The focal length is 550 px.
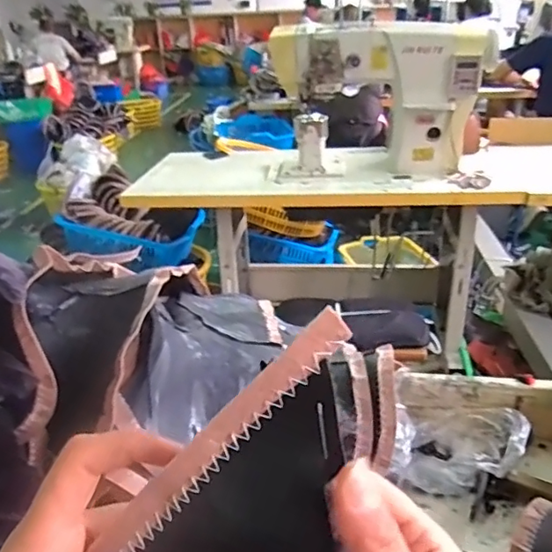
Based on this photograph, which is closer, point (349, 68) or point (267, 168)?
point (349, 68)

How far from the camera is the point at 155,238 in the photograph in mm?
1997

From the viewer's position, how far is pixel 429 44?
4.646 feet

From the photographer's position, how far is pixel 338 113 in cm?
260.4

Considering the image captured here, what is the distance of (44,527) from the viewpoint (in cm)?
22.8

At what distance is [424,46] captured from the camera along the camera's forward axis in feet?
4.671

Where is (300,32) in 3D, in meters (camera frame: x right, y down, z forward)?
(0.063, -0.640, 1.450)

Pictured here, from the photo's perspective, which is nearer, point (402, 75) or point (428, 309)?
point (402, 75)

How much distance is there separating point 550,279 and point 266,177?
37.56 inches

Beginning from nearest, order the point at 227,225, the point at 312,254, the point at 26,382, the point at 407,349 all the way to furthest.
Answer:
1. the point at 26,382
2. the point at 407,349
3. the point at 227,225
4. the point at 312,254

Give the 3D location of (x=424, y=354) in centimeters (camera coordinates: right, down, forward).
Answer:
(35.4, 18.8, 132.2)

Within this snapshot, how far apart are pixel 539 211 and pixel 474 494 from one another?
2257 mm

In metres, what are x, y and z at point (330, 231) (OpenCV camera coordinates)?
(0.231, -0.186, 2.319)

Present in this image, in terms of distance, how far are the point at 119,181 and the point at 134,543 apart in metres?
2.148

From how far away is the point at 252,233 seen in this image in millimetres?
2296

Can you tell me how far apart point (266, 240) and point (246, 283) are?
11.73 inches

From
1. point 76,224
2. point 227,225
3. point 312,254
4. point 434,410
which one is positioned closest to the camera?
point 434,410

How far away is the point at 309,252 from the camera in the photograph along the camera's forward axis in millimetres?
2308

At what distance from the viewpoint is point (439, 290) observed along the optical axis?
1924mm

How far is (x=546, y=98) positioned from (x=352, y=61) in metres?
1.358

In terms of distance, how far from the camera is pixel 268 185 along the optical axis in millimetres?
1655

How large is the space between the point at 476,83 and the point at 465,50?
3.82 inches
